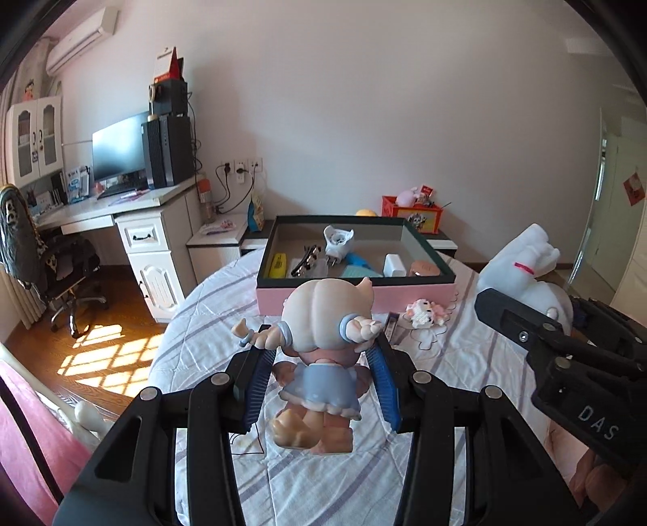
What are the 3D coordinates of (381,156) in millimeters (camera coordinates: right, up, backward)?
(375, 650, -1337)

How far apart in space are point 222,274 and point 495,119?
1914mm

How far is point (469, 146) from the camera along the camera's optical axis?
4.251 ft

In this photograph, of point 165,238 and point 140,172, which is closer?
point 165,238

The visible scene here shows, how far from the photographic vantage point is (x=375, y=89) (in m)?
1.135

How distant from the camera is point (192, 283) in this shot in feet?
4.005

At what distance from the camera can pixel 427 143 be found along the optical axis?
129.4cm

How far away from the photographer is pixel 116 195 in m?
1.048

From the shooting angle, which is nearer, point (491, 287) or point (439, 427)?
point (439, 427)

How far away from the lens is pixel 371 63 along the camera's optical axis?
1050mm

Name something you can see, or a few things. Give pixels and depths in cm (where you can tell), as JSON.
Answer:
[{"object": "striped bed", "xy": [210, 320], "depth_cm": 31.0}, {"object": "chair", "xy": [61, 259]}, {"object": "doll figurine", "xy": [324, 320], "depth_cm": 9.5}, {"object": "monitor", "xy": [117, 158], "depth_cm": 105.3}, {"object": "flat blue box", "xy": [390, 324], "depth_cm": 29.4}]

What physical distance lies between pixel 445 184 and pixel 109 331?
2354 millimetres

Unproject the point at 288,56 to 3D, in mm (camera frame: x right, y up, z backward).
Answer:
(-166, 1169, -1013)

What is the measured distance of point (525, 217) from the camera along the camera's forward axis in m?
1.548

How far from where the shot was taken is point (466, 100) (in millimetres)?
1138

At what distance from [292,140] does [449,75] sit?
111.1 cm

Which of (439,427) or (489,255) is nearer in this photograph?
(439,427)

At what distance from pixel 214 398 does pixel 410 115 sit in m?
1.591
